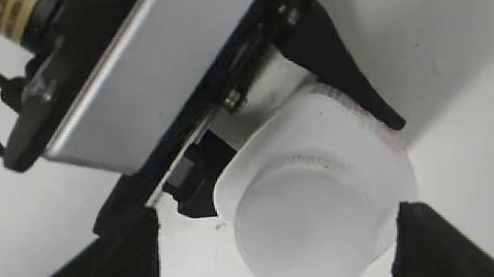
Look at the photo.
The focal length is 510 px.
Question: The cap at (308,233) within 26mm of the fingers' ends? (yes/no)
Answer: yes

